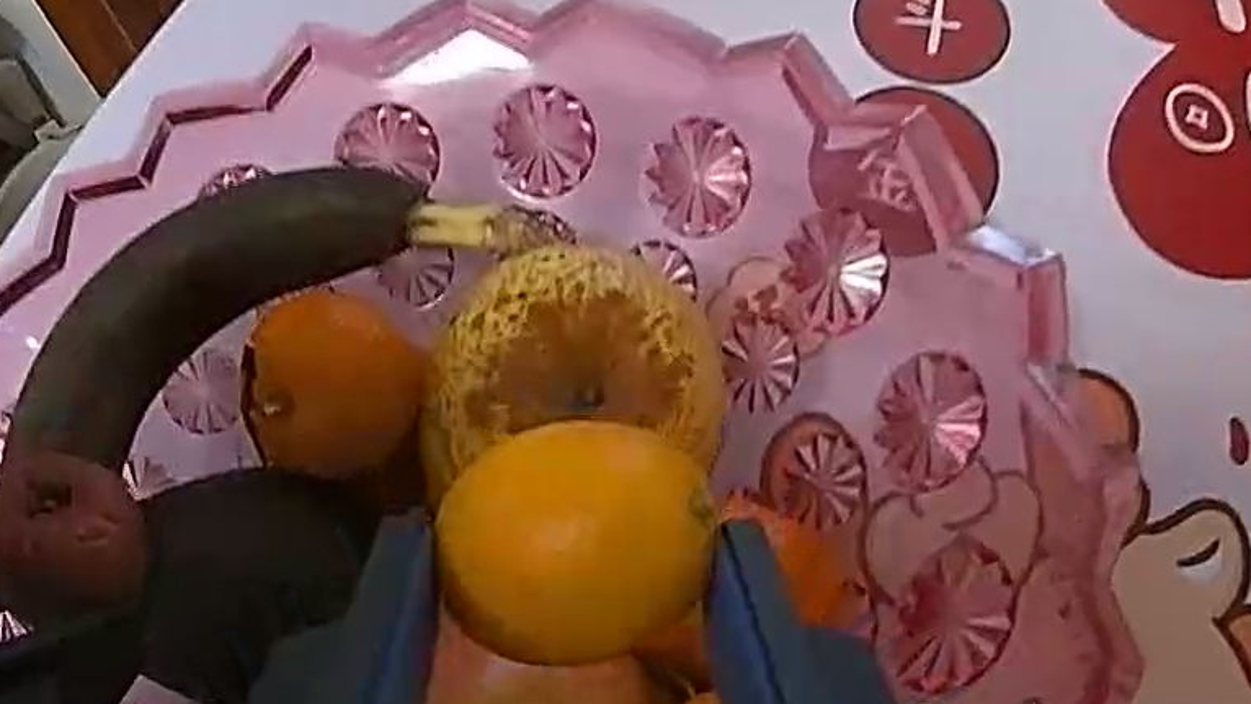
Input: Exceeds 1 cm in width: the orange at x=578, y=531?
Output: yep
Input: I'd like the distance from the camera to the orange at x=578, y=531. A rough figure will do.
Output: 11 cm
